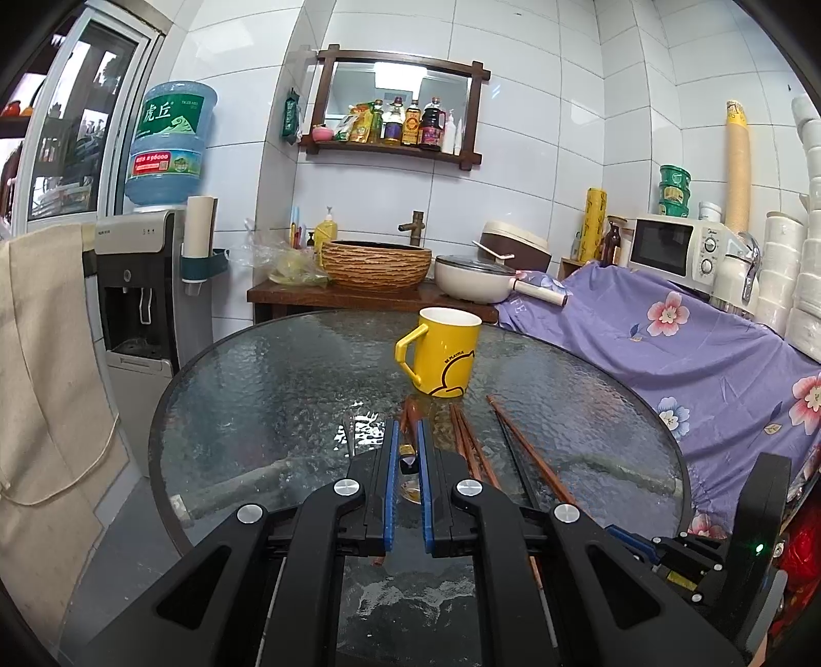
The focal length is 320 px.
Edge to edge, how wide is the woven basin at (360, 265), in cm? Digits only. 14.8
Edge to edge, how wide is the yellow cup at (446, 334), in cm? Digits only. 10.4
How far does the woven basin at (360, 265) extend at its longest, in cm? Digits only. 34.6
How much distance separates the camera from the yellow cup at (446, 334), in cm? Digits only. 39.3
